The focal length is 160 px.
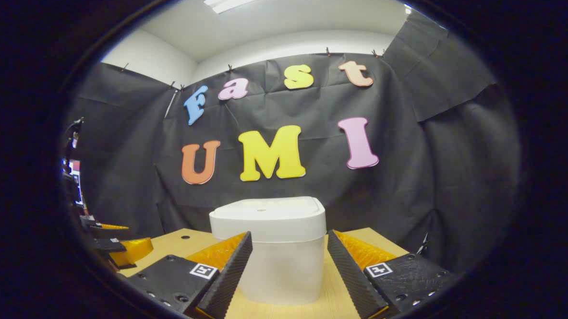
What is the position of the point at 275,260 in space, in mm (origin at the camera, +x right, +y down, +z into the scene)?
(-16, 179, 192)

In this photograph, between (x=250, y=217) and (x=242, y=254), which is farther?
(x=250, y=217)

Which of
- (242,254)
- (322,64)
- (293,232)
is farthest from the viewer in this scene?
(322,64)

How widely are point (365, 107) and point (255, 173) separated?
2.410 feet

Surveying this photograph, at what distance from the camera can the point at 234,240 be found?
123 mm

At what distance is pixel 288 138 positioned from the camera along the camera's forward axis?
2.625 ft

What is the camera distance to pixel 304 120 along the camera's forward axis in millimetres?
811

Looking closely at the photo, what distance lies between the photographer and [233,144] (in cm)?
86.2

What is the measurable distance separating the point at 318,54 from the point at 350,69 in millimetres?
324

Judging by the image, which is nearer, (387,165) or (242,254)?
(242,254)

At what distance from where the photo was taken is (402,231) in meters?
0.55

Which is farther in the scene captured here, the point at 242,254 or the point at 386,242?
the point at 386,242

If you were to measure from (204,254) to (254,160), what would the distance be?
740 millimetres

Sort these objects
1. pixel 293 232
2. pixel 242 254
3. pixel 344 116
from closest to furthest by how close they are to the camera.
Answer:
pixel 242 254, pixel 293 232, pixel 344 116

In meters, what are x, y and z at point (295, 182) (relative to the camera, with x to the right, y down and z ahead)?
(0.057, 0.130, 0.758)

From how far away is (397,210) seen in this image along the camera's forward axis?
1.947 ft

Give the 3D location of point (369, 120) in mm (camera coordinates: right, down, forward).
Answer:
(452, -245, 700)

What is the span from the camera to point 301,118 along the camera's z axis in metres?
0.82

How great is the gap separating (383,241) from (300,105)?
0.89 m

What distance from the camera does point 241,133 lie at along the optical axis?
86.2cm

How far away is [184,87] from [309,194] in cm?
149.5

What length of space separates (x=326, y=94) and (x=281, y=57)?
0.57 meters

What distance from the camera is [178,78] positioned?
130.7 centimetres
